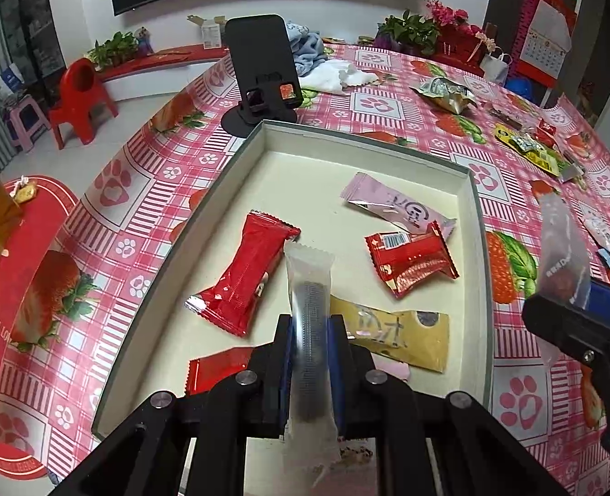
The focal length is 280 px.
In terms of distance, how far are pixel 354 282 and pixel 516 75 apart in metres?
1.863

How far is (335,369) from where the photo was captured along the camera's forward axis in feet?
0.279

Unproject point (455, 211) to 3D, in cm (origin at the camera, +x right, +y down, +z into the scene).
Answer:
(14.2, -3.5, 23.5)

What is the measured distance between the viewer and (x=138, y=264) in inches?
7.63

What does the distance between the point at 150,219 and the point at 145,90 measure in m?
1.849

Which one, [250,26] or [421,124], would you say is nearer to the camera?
[250,26]

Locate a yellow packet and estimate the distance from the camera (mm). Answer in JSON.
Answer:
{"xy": [393, 339], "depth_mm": 150}

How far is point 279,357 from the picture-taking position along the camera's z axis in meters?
0.088

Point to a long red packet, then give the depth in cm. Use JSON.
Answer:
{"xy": [243, 275], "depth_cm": 16.8}

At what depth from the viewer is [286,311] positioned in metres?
0.176

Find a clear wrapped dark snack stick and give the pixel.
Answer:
[309, 303]

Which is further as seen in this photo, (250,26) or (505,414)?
(250,26)

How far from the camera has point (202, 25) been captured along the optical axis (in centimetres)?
115.9

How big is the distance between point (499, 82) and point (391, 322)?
68.43 inches

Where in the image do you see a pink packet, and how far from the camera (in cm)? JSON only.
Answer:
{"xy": [398, 207], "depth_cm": 21.1}

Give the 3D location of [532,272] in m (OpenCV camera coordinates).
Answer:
(0.216, 0.022, 0.200)

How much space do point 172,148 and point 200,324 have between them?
20.1 centimetres

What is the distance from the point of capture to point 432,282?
0.191 metres

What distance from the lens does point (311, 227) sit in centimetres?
21.7

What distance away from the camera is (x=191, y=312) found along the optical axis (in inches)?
6.86

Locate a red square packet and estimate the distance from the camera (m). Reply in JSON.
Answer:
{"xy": [411, 262], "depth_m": 0.178}

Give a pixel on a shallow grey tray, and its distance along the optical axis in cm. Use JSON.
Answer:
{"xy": [482, 235], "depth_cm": 18.0}

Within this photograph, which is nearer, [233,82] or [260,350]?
[260,350]
